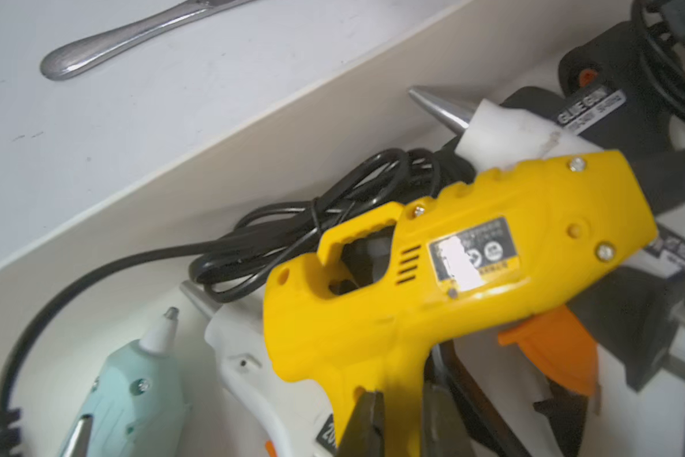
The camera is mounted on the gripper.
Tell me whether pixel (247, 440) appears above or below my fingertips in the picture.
Below
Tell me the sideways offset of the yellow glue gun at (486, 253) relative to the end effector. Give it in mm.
Right 23 millimeters
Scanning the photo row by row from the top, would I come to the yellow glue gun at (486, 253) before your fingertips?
Yes
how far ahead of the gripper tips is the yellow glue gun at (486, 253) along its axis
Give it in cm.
Roughly 1.0 centimeters
